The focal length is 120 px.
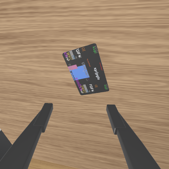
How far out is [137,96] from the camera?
206mm

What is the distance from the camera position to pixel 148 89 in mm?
195

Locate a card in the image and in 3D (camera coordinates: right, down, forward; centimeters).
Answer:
[86, 69], at (0.4, -2.3, 19.0)

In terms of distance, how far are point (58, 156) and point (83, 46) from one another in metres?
0.398

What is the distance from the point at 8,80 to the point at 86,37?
0.183 meters

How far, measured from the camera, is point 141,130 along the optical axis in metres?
0.256

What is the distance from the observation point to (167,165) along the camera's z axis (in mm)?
319

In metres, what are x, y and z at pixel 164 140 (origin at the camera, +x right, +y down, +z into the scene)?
(0.168, 0.117, 0.261)

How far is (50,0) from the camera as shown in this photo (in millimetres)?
142

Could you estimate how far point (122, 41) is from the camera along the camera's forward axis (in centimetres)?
15.8

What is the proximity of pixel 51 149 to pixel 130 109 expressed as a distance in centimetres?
30.7

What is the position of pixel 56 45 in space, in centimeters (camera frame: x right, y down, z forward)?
(-4.2, -5.8, 17.5)

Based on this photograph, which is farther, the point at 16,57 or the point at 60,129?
the point at 60,129

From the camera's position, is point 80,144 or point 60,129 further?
point 80,144

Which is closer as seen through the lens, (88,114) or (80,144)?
(88,114)

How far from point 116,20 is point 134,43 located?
1.47 inches

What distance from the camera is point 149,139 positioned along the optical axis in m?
0.269

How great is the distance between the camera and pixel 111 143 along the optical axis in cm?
30.3
